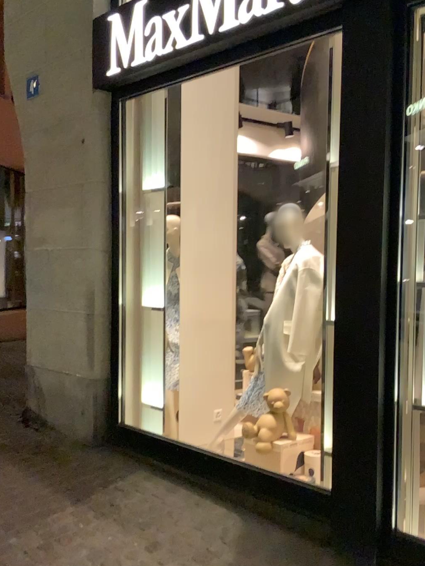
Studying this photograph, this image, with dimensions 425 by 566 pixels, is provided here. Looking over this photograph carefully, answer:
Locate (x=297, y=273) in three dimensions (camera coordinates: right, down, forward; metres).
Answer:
(0.52, -0.06, 4.10)

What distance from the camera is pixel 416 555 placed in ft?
9.05

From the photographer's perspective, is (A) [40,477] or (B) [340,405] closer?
(B) [340,405]

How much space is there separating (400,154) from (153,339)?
2460mm

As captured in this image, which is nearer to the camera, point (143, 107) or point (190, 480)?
point (190, 480)

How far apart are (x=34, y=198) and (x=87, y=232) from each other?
1.41 feet

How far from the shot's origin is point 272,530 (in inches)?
128

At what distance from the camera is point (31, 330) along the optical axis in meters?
4.50

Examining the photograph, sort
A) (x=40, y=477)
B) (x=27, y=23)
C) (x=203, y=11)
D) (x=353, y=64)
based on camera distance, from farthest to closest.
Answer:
(x=27, y=23), (x=40, y=477), (x=203, y=11), (x=353, y=64)

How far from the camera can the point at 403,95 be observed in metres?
2.90

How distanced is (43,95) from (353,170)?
2.49 m

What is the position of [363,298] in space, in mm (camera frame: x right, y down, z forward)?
(654, 69, 2889)

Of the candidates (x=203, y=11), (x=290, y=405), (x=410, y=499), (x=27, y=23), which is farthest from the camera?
(x=27, y=23)

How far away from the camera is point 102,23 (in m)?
4.33

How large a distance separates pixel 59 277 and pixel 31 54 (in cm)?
151

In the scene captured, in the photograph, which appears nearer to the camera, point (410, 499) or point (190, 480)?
point (410, 499)

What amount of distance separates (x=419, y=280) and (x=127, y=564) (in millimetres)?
1850

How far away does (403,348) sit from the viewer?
3011 millimetres

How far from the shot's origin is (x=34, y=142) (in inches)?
177

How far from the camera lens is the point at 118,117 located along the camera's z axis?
4603mm

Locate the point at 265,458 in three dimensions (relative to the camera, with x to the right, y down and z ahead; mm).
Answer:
(317, 1042, 3924)

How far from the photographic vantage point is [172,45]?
12.3ft

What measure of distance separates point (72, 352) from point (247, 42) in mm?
2250
